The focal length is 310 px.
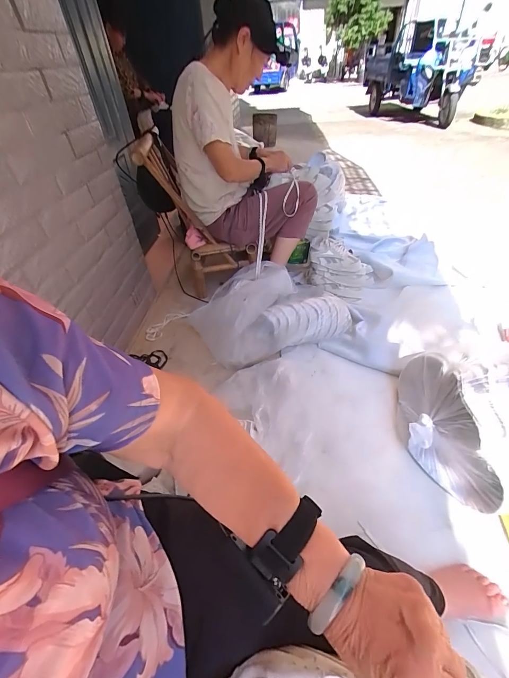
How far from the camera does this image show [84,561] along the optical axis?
0.184m

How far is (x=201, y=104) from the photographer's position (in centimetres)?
103.7

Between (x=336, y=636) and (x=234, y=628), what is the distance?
0.129 m

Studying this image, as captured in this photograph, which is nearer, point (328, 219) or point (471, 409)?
point (471, 409)

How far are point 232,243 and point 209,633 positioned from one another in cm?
116.5

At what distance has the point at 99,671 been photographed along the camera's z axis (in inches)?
8.25

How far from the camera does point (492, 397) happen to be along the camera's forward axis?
72.4 centimetres

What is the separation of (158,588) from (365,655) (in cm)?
17.4

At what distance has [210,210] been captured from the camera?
117.2 centimetres

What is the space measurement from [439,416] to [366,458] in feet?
0.711

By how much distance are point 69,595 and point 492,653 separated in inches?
31.01

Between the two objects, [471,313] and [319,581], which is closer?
[319,581]

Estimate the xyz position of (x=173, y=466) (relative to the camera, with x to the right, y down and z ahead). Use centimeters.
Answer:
(-7.1, 11.1, 27.2)

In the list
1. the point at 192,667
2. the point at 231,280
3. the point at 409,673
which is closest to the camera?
the point at 409,673

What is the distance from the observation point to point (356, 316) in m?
1.166

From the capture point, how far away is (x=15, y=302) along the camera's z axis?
18.4cm

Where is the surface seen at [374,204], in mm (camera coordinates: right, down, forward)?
(790, -889, 2068)

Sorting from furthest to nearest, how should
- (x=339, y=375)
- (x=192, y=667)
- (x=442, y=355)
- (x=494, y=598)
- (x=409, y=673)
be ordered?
(x=339, y=375), (x=442, y=355), (x=494, y=598), (x=192, y=667), (x=409, y=673)

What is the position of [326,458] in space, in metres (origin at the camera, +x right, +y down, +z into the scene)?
(0.195, 0.324, 0.844)

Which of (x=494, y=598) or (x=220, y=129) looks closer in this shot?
(x=494, y=598)

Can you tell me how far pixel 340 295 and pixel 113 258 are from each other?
87.8cm

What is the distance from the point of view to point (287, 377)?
892 millimetres

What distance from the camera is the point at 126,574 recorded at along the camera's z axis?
258 mm
